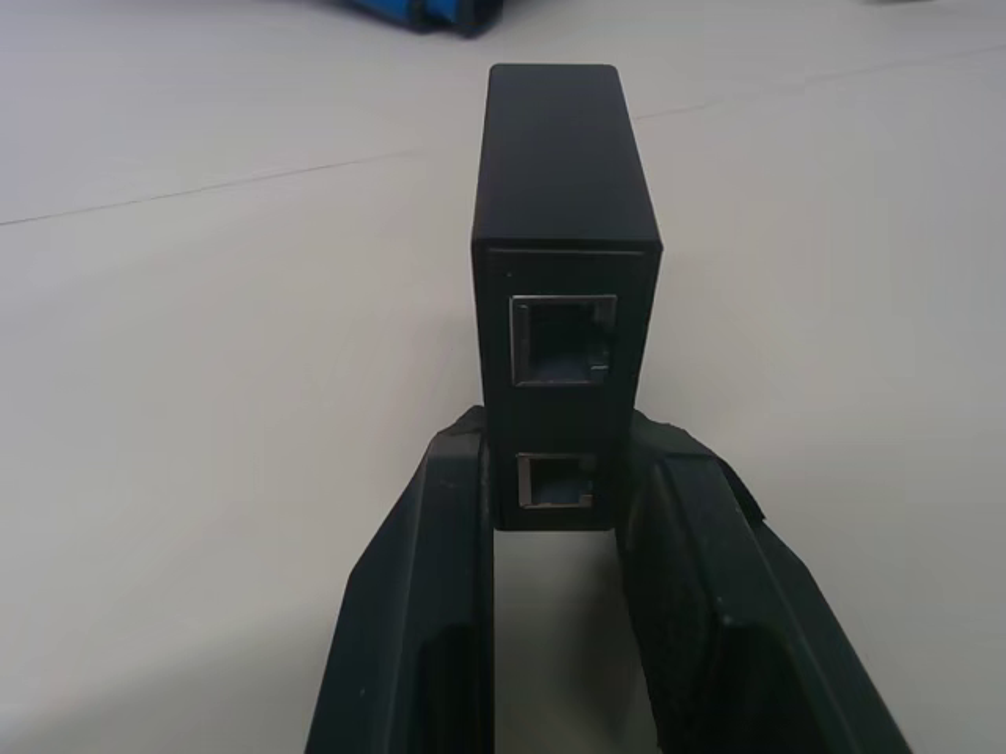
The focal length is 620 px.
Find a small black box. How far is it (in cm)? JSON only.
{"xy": [568, 247], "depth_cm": 7.0}
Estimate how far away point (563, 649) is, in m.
0.085
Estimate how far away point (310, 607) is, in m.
0.091
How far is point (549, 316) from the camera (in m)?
0.076
